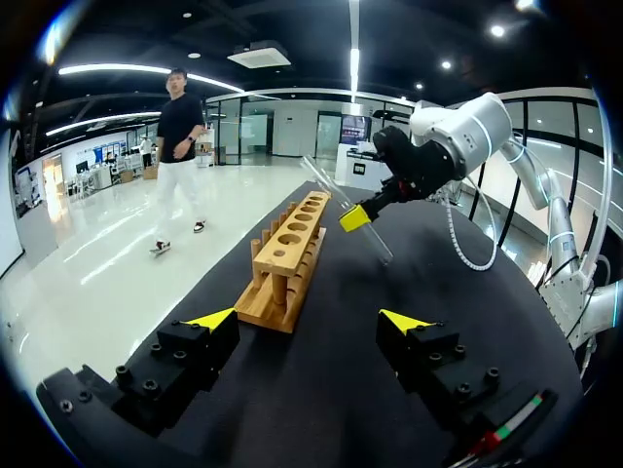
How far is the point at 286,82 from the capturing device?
4.302m

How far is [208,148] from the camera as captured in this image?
508.7 cm

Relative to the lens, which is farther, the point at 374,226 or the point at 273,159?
the point at 273,159

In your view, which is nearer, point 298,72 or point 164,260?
point 164,260

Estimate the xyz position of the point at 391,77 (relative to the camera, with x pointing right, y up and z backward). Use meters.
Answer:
(1.687, 3.590, -3.318)

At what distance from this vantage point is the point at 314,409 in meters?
0.125

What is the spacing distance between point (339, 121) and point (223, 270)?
6176mm

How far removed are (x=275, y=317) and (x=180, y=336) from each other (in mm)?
141

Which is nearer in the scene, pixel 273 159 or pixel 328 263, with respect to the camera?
pixel 328 263

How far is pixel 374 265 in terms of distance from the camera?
332mm

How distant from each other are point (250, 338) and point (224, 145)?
7.000m

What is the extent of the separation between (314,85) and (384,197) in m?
5.849

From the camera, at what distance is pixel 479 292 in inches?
10.35

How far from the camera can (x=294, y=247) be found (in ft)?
0.616

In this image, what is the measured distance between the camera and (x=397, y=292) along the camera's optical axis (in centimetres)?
26.9

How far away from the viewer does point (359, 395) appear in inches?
5.44

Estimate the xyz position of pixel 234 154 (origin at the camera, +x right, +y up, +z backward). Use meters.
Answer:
(-2.653, 2.685, -5.850)

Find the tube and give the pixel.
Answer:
[377,247]
